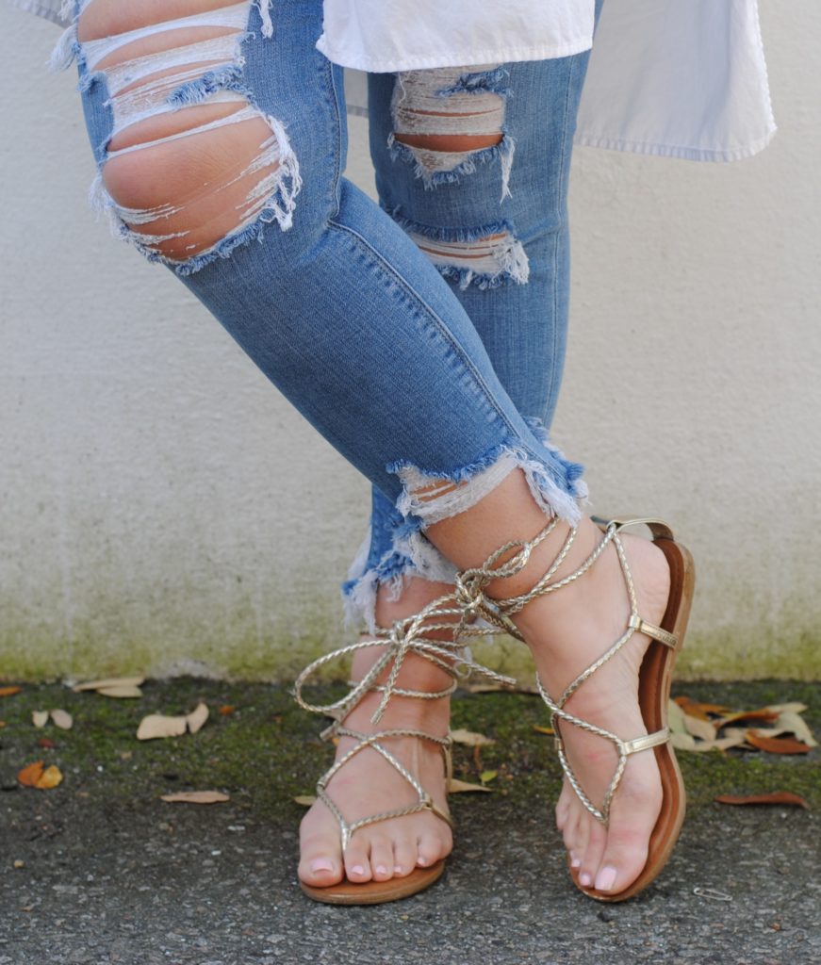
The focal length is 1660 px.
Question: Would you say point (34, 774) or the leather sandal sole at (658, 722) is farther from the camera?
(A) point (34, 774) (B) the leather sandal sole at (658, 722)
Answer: A

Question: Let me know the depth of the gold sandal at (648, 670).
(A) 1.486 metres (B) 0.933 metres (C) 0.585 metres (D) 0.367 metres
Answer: B

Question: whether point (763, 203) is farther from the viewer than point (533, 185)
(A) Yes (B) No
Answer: A

